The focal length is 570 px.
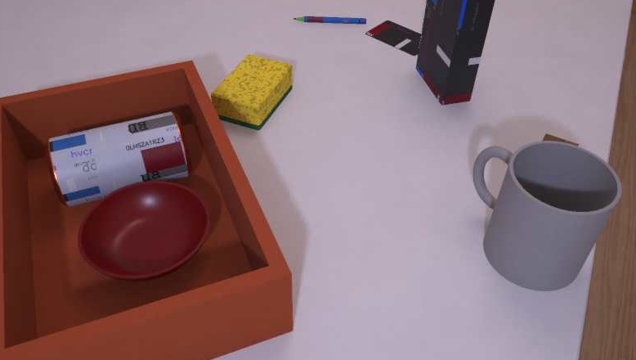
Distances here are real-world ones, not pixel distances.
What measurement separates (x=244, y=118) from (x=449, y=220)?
0.249 metres

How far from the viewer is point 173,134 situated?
526mm

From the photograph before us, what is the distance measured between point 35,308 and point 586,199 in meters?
0.470

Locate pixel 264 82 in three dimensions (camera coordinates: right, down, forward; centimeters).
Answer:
(-6.1, -11.1, 64.2)

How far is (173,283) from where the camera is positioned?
1.572 ft

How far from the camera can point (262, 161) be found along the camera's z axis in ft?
1.957

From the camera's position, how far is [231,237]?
517 millimetres

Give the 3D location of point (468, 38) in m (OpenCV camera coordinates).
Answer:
(0.164, -0.155, 0.615)

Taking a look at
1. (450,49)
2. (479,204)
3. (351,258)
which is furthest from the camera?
(450,49)

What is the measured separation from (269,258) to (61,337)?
14.4 cm

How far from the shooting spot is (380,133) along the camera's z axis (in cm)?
63.4

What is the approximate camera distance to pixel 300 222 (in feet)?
1.756

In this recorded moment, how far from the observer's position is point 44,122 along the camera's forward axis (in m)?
0.566

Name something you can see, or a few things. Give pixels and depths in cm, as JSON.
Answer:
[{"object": "card", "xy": [396, 37], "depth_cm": 78.7}, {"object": "bowl", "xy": [144, 231], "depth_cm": 51.5}, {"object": "sponge", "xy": [253, 92], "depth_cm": 62.7}, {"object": "can", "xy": [117, 157], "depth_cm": 51.0}]

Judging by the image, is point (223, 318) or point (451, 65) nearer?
point (223, 318)

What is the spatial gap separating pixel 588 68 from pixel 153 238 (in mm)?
587

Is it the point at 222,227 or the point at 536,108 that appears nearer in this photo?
the point at 222,227

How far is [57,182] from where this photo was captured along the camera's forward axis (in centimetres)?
49.7
